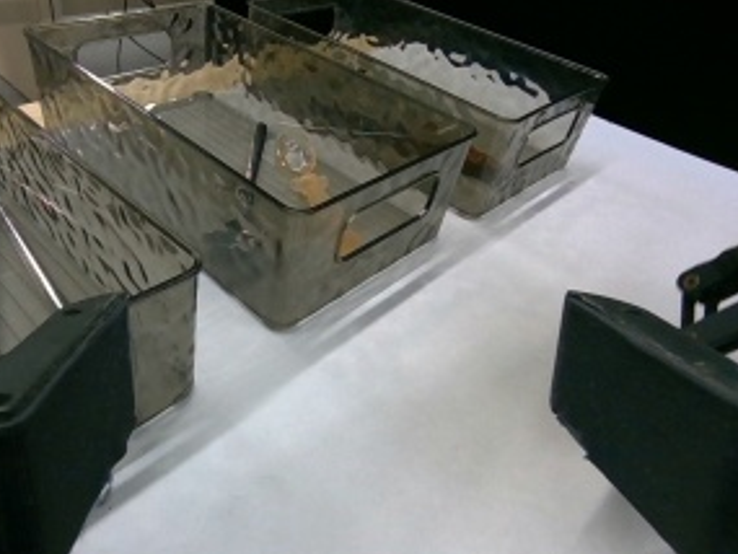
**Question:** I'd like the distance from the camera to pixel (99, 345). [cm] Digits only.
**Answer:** 7.7

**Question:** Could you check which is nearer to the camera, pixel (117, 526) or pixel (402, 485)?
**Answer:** pixel (117, 526)

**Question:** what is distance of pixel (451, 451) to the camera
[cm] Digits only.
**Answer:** 25.7

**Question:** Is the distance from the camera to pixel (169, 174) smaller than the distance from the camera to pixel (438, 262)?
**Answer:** yes

